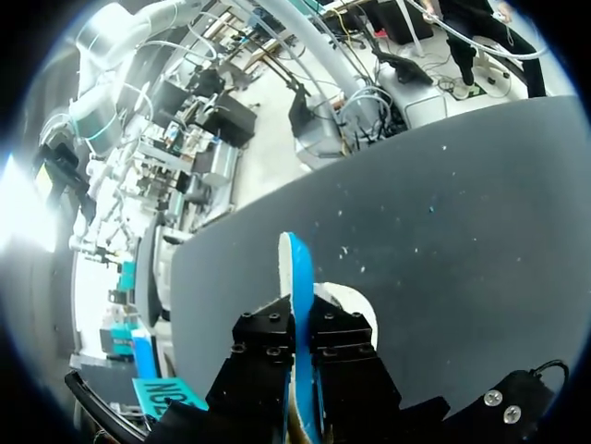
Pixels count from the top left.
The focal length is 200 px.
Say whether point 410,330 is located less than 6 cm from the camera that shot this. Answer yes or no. no
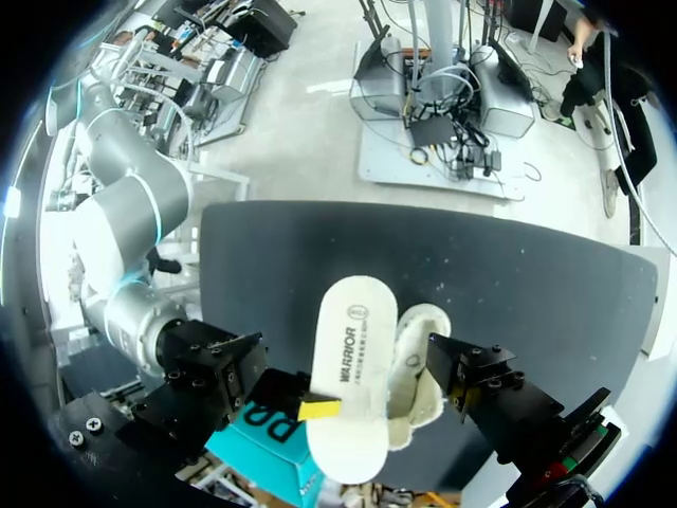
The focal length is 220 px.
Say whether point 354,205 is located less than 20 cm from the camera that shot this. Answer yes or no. no
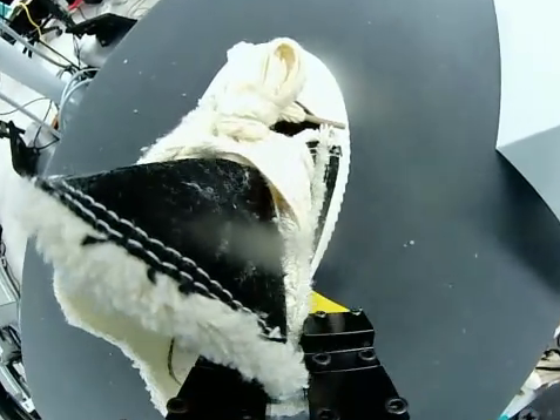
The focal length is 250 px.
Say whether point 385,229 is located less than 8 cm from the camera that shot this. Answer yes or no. no
